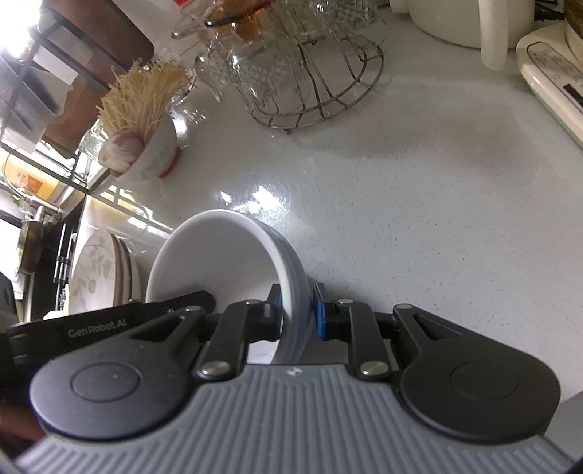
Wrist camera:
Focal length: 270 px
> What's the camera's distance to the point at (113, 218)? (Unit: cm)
39.4 cm
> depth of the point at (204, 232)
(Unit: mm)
162 mm
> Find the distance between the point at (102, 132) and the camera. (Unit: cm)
44.0 cm
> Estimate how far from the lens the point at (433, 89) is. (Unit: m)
0.204 m
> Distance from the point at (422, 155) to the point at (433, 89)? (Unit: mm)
77 mm
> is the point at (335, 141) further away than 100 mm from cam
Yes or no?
yes
